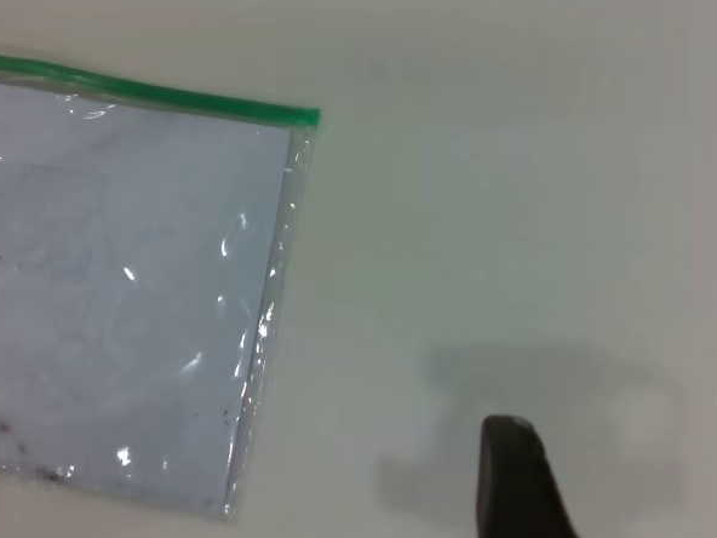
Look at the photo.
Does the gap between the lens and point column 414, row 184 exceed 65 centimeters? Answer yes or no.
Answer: no
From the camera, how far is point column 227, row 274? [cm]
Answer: Around 42.3 centimeters.
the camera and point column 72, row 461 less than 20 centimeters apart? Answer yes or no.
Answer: no
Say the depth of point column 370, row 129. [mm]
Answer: It's roughly 437 millimeters from the lens.
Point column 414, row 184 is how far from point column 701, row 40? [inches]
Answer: It comes to 7.5 inches.
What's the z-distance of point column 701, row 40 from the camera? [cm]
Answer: The camera is 44.2 centimeters from point column 701, row 40.
